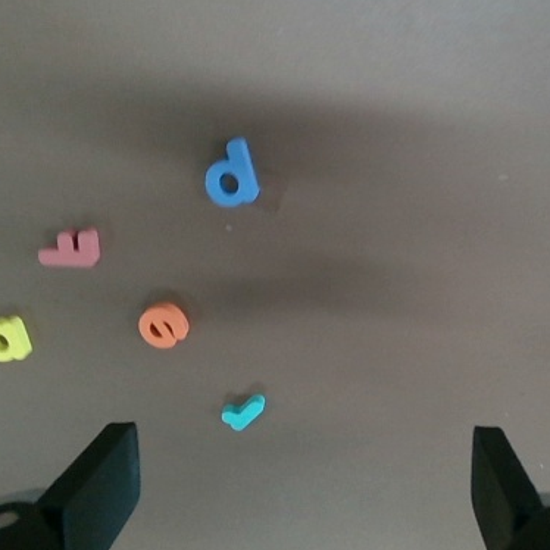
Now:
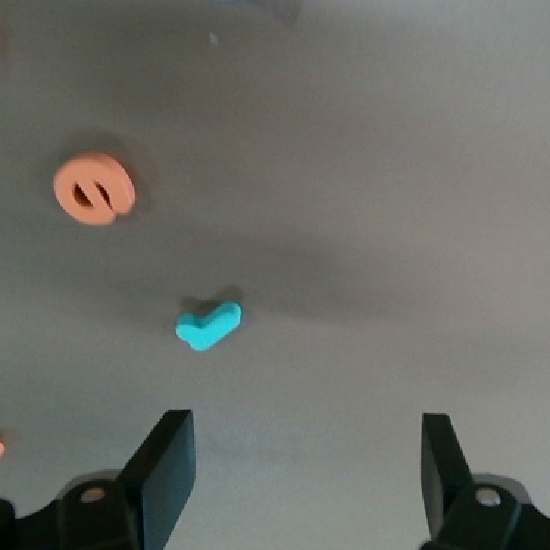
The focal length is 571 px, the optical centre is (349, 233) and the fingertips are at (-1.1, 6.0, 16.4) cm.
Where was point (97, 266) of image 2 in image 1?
[167, 375]
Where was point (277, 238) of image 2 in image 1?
[284, 348]
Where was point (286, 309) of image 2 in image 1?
[296, 397]
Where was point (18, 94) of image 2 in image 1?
[116, 272]
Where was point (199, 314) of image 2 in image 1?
[236, 404]
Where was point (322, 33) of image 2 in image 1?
[295, 218]
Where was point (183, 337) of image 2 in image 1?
[226, 421]
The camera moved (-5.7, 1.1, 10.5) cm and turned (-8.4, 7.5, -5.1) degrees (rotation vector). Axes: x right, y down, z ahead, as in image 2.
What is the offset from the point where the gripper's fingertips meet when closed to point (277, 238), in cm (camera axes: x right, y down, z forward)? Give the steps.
In image 1: (284, 348)
Lens distortion: small
With the camera's turn undone = (284, 348) rotated by (8.4, -7.5, 5.1) degrees = (202, 255)
Shift in x = 202 - 277 = -75 px
Pixels from centre = 202 - 349 = -147 px
Depth = (focal length · move right - pixels from centre · move ahead) / shift = (571 · (-5.7) - (-147) · 10.5) / (-75) = (-3254.7 - (-1543.5)) / (-75) = -1711.2 / (-75) = 22.8 cm
Right of the camera = (x - centre x) · depth / focal length = (277 - 349) · 22.8 / 571 = -2.9 cm
Down from the camera = (y - centre y) · depth / focal length = (238 - 233) · 22.8 / 571 = 0.2 cm
Offset = (right, down, depth) - fingertips = (-2.9, 0.2, 22.8) - (-1.1, 6.0, 16.4) = (-1.8, -5.8, 6.4) cm
Would the fingertips close on that exact spot? no
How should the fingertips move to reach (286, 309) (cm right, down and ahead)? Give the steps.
In image 1: (296, 397)
Lens distortion: small
With the camera's turn undone = (296, 397) rotated by (8.4, -7.5, 5.1) degrees = (211, 303)
Shift in x = 211 - 286 = -75 px
Pixels from centre = 211 - 349 = -138 px
Depth = (focal length · move right - pixels from centre · move ahead) / shift = (571 · (-5.7) - (-138) · 10.5) / (-75) = (-3254.7 - (-1449)) / (-75) = -1805.7 / (-75) = 24.1 cm
Right of the camera = (x - centre x) · depth / focal length = (286 - 349) · 24.1 / 571 = -2.7 cm
Down from the camera = (y - centre y) · depth / focal length = (309 - 233) · 24.1 / 571 = 3.2 cm
Offset = (right, down, depth) - fingertips = (-2.7, 3.2, 24.1) - (-1.1, 6.0, 16.4) = (-1.6, -2.8, 7.7) cm
Would the fingertips close on that exact spot? no
